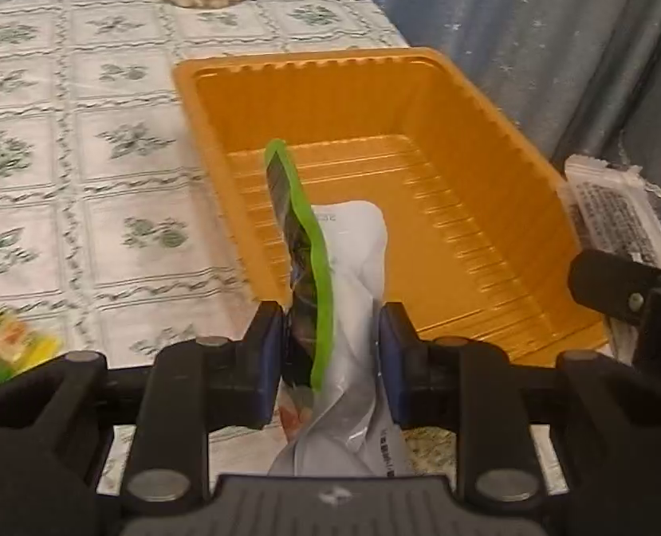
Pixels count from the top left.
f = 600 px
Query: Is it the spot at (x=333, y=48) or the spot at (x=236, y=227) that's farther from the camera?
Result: The spot at (x=333, y=48).
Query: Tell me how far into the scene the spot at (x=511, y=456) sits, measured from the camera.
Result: 71 mm.
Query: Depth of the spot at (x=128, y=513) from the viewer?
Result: 62 mm.
